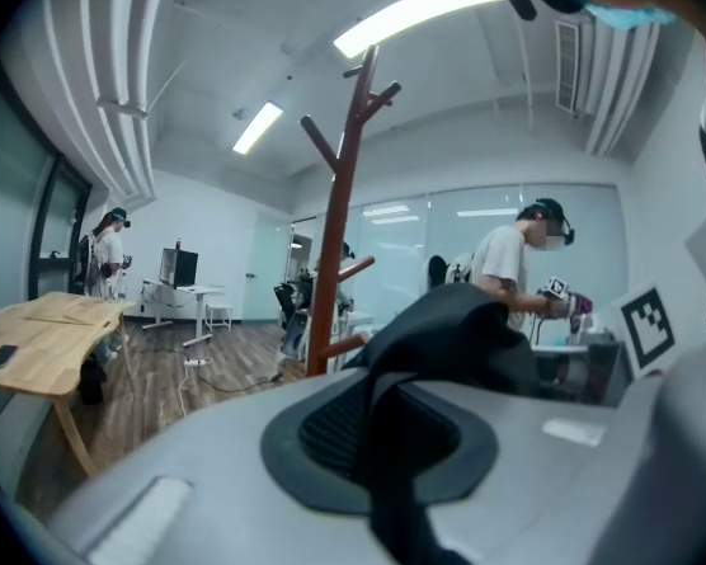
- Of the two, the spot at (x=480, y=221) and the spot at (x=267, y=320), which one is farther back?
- the spot at (x=267, y=320)
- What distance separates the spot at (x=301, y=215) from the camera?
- about 4.29 metres
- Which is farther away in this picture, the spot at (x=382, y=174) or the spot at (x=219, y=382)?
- the spot at (x=382, y=174)
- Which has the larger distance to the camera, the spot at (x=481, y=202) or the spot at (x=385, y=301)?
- the spot at (x=385, y=301)
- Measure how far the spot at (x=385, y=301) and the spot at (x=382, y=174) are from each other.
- about 2.07 metres
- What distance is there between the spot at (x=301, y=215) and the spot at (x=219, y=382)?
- about 3.68 metres
